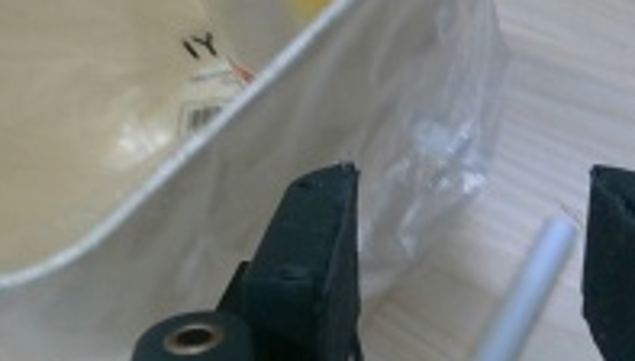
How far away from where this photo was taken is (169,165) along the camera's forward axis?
12.9 cm

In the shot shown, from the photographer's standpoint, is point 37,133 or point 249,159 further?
point 37,133

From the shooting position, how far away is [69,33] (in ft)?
0.921

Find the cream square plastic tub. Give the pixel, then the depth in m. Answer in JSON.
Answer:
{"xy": [56, 95], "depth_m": 0.286}

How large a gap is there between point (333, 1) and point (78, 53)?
6.82 inches

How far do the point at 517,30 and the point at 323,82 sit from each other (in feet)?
0.646

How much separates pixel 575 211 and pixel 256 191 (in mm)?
158

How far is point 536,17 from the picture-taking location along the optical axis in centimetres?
31.8

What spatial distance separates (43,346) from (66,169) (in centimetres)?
16.3

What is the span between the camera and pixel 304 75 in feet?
0.471

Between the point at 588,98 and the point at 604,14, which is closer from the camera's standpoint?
the point at 588,98

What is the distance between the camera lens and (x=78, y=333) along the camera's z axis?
0.140 meters

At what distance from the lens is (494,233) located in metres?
0.265

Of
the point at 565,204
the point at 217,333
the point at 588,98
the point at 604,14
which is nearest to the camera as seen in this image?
the point at 217,333

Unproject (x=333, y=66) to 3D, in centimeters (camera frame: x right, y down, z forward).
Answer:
(0.4, -2.4, 15.0)

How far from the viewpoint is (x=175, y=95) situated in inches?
12.84

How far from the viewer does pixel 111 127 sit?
311 millimetres

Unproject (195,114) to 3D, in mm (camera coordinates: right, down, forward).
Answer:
(-53, -30, 322)
